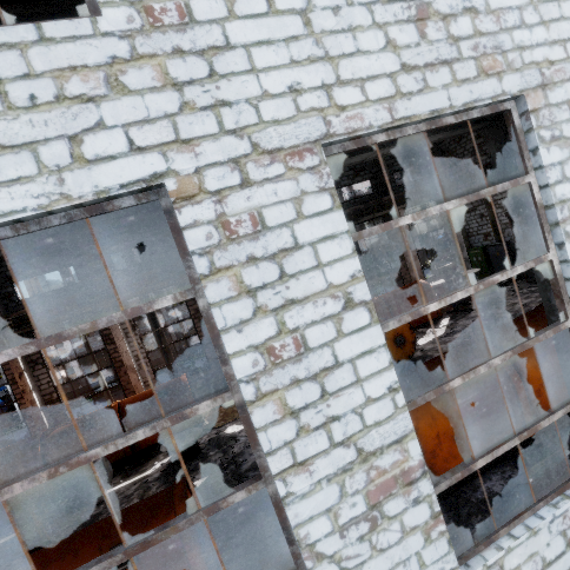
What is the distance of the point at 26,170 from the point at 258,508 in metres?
8.15

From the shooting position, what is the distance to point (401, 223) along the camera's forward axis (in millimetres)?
4279

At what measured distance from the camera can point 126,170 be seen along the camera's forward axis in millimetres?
3421

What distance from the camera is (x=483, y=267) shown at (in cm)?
2417

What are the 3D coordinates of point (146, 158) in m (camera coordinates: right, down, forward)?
(-1.22, -1.12, 3.47)

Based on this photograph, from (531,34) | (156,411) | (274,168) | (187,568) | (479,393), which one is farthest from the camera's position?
(156,411)

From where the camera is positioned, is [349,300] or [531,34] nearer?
[349,300]

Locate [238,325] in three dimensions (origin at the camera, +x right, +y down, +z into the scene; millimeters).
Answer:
(-431, 393, 3610)

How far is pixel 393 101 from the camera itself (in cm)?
415

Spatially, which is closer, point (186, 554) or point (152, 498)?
point (186, 554)

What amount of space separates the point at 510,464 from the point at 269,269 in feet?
24.4

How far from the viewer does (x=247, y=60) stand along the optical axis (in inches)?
147

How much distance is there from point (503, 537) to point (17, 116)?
22.2 feet

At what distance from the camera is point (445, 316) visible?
20125 mm

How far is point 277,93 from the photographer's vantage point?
3808 mm

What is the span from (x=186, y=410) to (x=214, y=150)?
2471 millimetres

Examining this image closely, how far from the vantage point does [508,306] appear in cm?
1787

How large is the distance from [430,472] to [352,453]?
4584mm

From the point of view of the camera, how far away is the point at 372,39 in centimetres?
411

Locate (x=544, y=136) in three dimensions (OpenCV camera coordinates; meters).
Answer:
(3.35, -1.91, 4.71)

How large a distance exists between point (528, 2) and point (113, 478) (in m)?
17.9

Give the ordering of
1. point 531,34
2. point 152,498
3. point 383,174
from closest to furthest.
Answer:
point 531,34 → point 152,498 → point 383,174

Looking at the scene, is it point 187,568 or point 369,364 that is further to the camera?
point 187,568
